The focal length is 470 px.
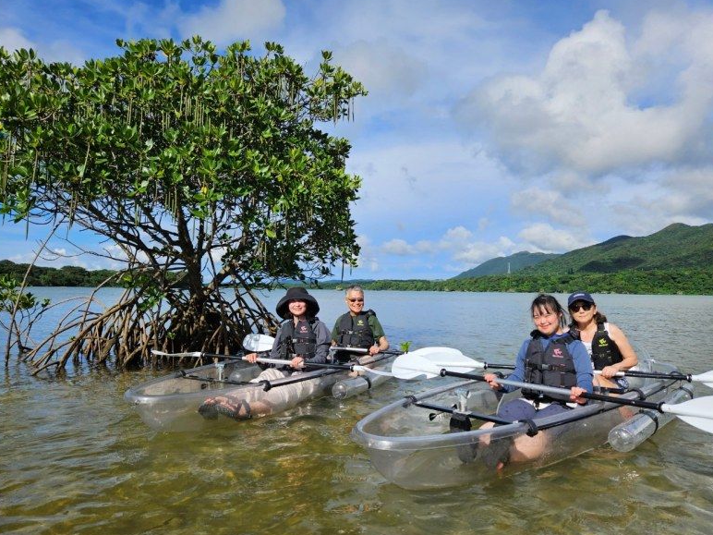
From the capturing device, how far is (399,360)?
5.75 meters

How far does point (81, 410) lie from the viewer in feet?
21.8

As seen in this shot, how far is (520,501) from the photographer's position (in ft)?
12.8

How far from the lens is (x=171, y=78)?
8.31 metres

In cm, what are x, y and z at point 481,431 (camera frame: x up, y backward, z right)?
(-137, -394, 104)

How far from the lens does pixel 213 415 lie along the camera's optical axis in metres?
5.55

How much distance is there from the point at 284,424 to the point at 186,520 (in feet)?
8.20

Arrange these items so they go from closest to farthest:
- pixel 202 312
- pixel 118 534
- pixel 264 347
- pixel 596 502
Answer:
pixel 118 534 < pixel 596 502 < pixel 264 347 < pixel 202 312

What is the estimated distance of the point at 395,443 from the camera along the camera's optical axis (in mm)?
3628

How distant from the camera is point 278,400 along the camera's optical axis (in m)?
6.29

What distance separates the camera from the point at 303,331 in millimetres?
7214

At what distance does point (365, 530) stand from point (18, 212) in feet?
23.4

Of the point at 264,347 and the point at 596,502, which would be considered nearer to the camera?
the point at 596,502

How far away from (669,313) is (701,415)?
27592 mm

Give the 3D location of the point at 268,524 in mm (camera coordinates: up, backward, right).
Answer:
(-1900, -3484, -653)

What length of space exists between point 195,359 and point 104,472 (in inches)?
269

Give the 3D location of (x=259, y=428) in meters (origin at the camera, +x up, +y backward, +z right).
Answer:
(-1.97, -5.76, -1.18)

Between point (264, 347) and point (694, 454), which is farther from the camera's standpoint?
point (264, 347)

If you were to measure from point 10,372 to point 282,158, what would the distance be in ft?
22.6

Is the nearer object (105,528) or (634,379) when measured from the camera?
(105,528)

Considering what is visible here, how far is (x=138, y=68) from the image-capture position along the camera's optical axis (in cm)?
804

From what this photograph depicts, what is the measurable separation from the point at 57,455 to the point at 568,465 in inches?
204

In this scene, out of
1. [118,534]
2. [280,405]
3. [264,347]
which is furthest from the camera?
[264,347]
